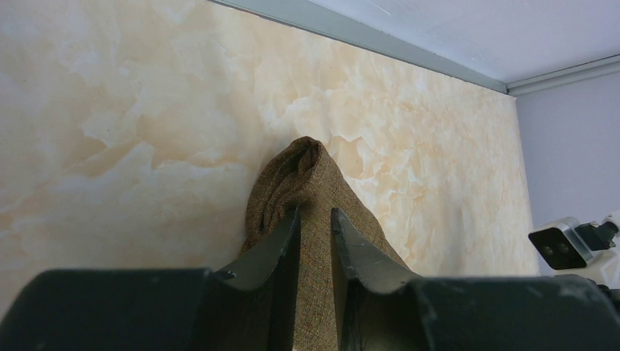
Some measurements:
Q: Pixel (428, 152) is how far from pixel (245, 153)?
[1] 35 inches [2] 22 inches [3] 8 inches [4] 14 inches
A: [3] 8 inches
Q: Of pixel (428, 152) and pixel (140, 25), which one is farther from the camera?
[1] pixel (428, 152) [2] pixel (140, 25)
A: [1] pixel (428, 152)
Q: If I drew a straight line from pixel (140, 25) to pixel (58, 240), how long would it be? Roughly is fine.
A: 3 inches
